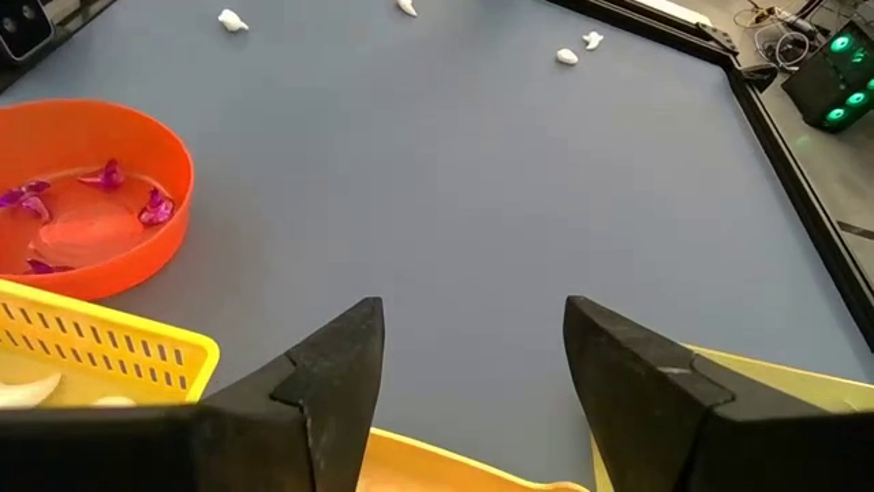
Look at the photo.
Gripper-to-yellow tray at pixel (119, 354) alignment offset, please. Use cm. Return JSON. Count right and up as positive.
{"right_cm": -15.5, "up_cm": -6.3}
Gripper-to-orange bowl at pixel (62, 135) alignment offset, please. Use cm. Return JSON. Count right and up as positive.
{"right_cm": -22.9, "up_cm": 2.4}
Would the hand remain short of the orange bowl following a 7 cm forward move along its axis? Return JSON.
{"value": true}
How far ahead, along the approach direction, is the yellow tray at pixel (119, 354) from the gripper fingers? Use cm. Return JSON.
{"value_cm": 7.5}
